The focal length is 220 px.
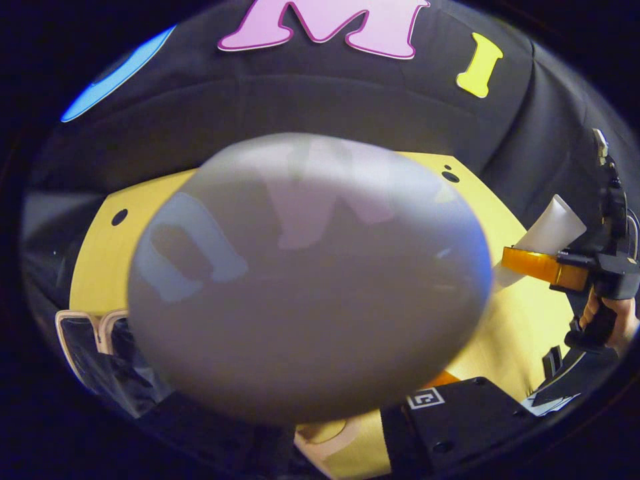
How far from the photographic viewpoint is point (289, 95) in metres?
0.287

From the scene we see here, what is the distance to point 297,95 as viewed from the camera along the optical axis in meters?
0.290

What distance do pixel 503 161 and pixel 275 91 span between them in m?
0.860

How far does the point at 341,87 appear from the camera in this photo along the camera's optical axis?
29.3 centimetres

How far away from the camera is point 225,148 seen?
1.147 ft

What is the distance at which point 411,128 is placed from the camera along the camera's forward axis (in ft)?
1.374

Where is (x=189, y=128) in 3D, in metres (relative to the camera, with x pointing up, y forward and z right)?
(0.219, 0.273, -0.237)

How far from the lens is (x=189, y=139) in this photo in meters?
0.294

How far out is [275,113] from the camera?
0.315 metres

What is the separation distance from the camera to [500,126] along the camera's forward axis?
0.422 metres

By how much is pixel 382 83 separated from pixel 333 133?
0.162 meters

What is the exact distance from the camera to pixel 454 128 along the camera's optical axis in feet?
1.420

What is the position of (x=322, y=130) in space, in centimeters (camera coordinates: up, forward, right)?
(24.7, 37.9, -0.2)

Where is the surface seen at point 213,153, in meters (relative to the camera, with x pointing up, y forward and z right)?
(0.189, 0.352, -0.214)

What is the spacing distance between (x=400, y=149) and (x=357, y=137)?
0.139 m
